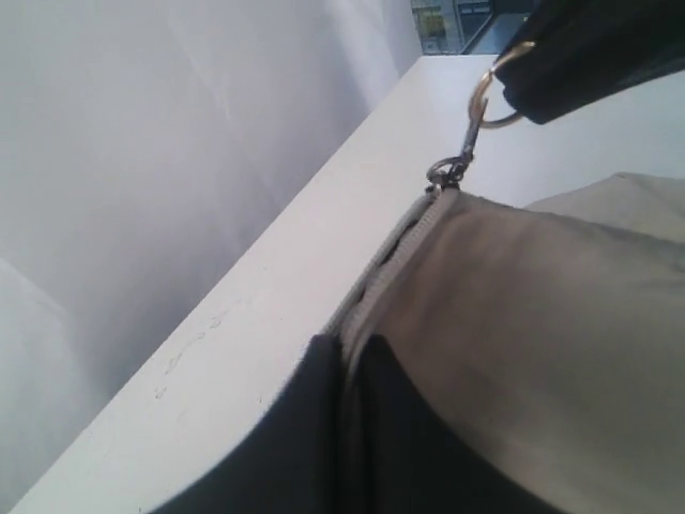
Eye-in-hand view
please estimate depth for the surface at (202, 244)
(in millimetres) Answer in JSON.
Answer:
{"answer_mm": 506}
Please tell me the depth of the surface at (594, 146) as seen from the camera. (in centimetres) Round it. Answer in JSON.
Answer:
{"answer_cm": 45}
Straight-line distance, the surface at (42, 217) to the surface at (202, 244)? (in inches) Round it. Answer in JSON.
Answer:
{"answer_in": 6}
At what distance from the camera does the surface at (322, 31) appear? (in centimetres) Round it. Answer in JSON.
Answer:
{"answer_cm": 55}
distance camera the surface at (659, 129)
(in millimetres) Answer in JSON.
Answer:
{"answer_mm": 439}
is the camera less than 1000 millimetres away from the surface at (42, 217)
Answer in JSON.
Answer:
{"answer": true}
